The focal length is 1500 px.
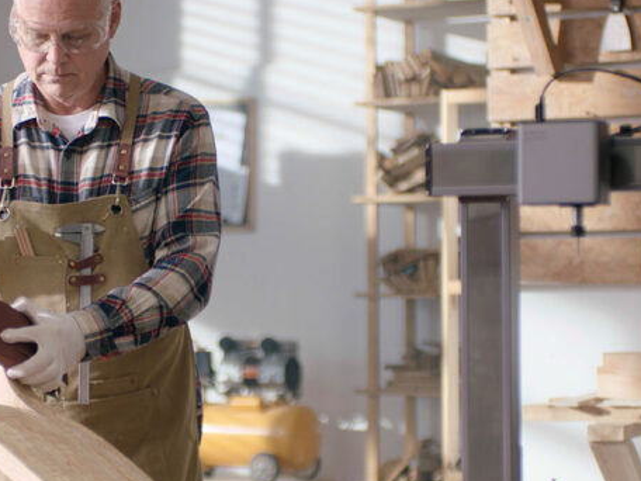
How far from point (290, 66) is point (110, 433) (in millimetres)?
4964

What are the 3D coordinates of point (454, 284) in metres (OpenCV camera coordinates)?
(0.47, 0.15, 5.28)

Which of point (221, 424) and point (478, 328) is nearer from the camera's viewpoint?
point (478, 328)

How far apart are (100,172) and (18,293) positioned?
0.23 meters

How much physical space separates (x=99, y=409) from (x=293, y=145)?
15.9ft

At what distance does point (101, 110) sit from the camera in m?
2.32

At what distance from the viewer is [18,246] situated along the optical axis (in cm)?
228

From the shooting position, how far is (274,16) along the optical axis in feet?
23.6

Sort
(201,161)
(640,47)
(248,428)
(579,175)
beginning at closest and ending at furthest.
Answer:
1. (579,175)
2. (201,161)
3. (640,47)
4. (248,428)

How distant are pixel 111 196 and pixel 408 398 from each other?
441 cm

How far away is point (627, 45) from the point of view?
395 centimetres

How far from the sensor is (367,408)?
6659mm

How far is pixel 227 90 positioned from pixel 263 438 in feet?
5.84

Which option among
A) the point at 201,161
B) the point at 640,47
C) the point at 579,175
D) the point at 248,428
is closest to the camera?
the point at 579,175

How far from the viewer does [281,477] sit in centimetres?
655

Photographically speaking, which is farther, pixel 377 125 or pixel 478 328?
pixel 377 125

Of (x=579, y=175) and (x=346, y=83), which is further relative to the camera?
(x=346, y=83)

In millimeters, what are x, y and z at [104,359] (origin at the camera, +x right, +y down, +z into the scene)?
(-326, 180, 2248)

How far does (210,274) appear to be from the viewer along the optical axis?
2.29 m

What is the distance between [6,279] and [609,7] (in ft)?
7.24

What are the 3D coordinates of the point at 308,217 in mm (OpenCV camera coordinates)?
(-57, -109, 7029)

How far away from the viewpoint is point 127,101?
236 centimetres

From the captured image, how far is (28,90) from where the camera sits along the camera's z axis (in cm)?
234
